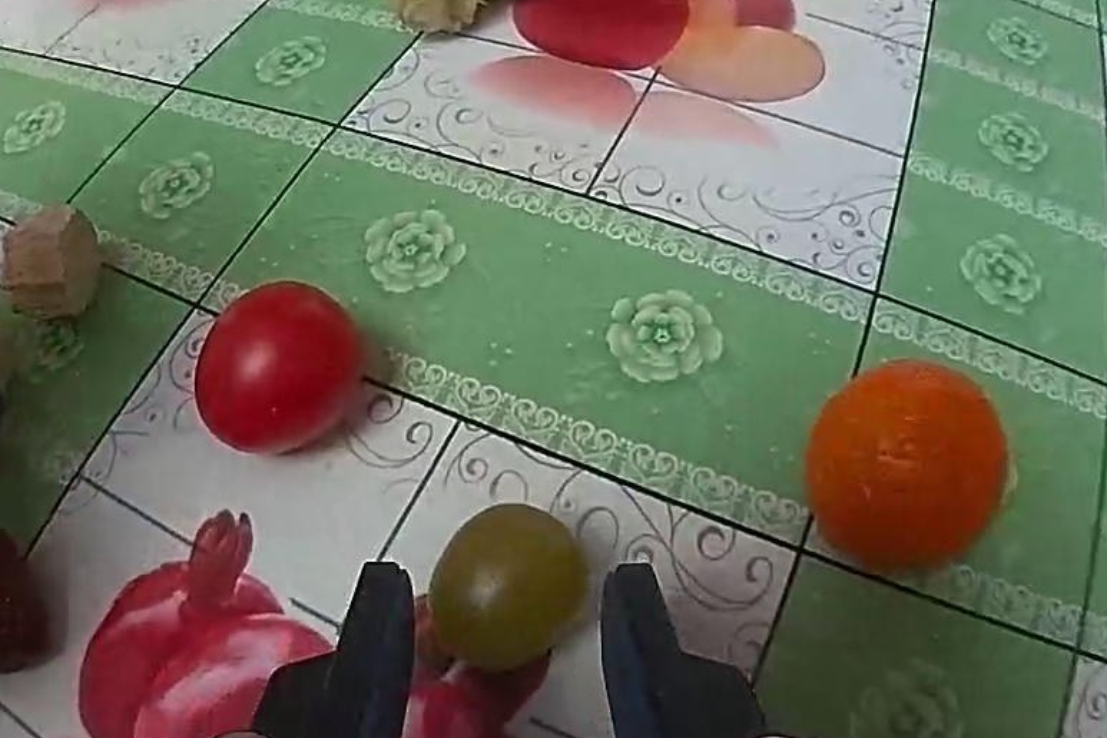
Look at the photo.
If crop_x is updated from the small green-yellow grape-like fruit at x=509, y=585's center x to the round red tomato at x=277, y=367's center x, does the crop move toward the right or left? left
If this image had been mistakenly mirrored left-to-right, on which side of the round orange citrus at x=907, y=463 would the small green-yellow grape-like fruit at x=509, y=585 appear, right or left? right
If the round red tomato at x=277, y=367 is towed to the left on screen, is it being pulled toward the round orange citrus at x=907, y=463? no
